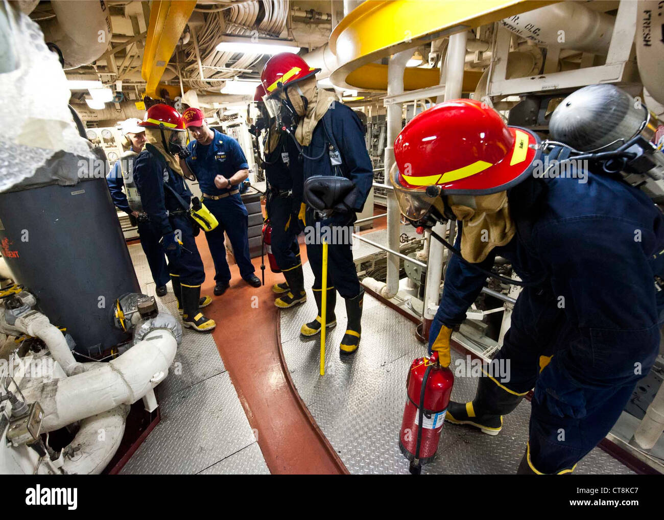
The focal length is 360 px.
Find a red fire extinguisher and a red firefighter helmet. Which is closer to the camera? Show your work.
Red fire extinguisher: pixel (424, 410), depth: about 126.7 cm
Red firefighter helmet: pixel (458, 155), depth: about 92.1 cm
Compare the depths: 92.1 < 126.7
Closer to the camera: red firefighter helmet
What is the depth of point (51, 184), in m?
1.41
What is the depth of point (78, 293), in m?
1.57
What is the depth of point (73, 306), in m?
1.58
